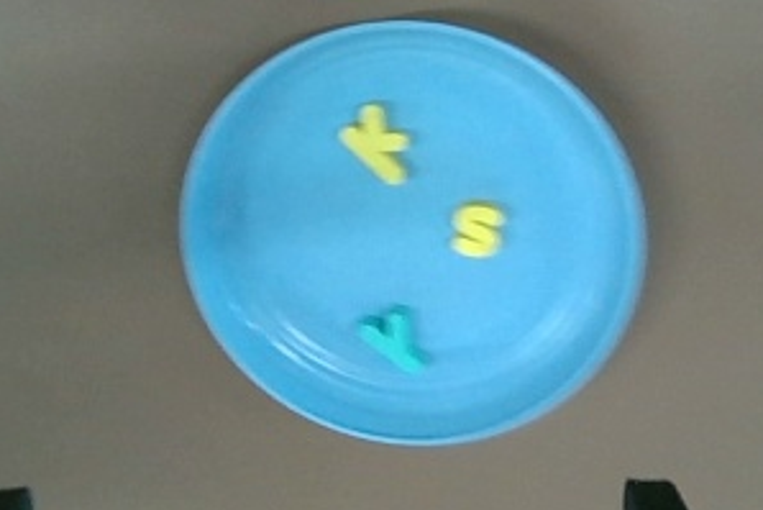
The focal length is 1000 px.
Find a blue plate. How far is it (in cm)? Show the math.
Position in the image: (416, 219)
Edges: (183, 233), (643, 233)
Size in pixels = 643 - 183 = 460 px
Real size ≈ 19.7 cm
Depth = focal length · real size / size in pixels = 1000 · 19.7 / 460 = 42.8 cm
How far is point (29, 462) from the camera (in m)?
0.506
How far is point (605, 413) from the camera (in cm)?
46.8
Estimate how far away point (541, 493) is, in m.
0.484
